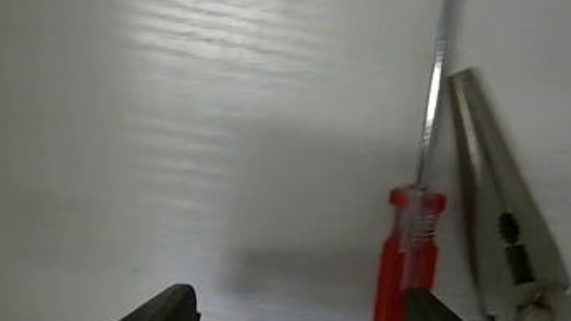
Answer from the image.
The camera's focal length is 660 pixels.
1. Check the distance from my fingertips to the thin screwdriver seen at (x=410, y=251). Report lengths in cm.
2.9cm
